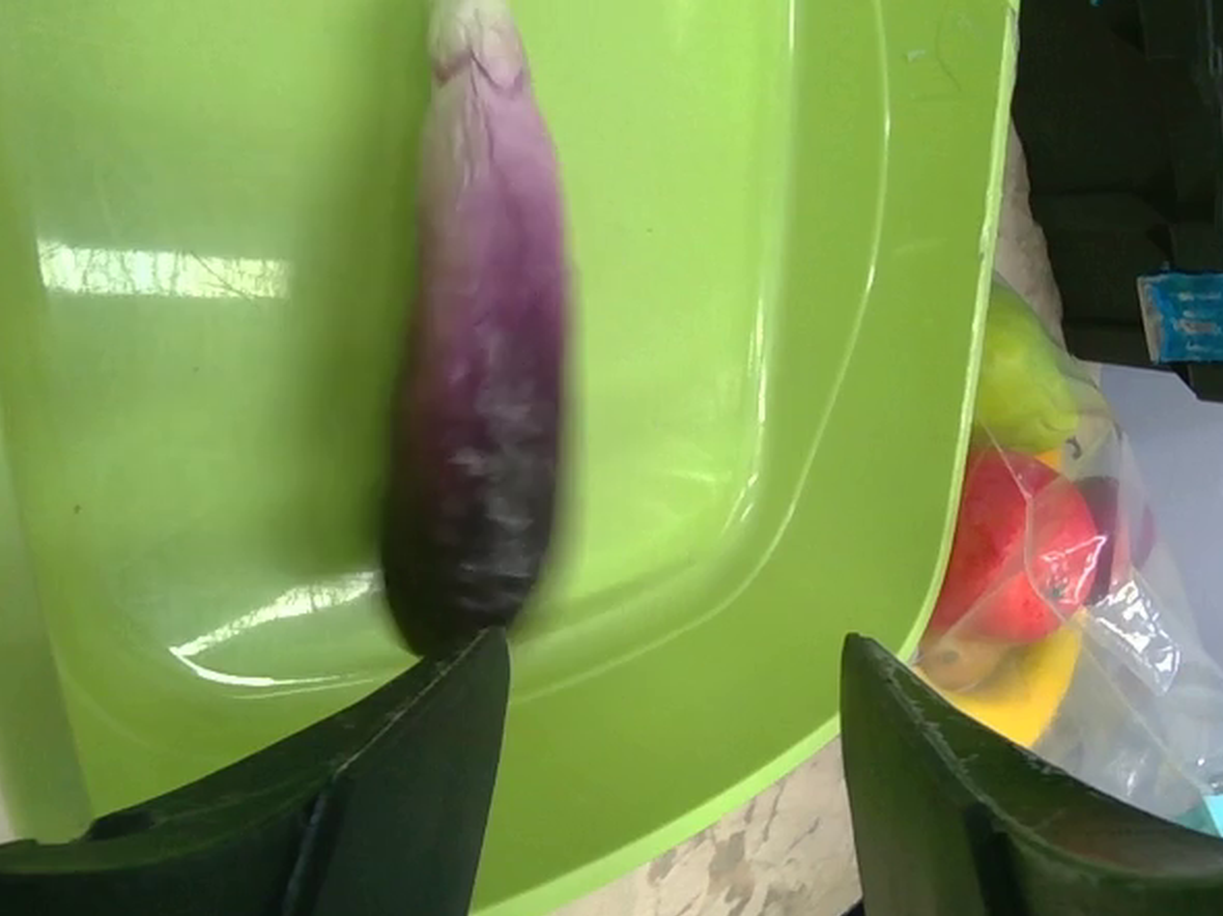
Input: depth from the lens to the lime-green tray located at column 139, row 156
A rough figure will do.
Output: ~7 in
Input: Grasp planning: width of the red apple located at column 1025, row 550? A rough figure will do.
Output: ~2 in
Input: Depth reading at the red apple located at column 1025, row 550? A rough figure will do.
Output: ~13 in
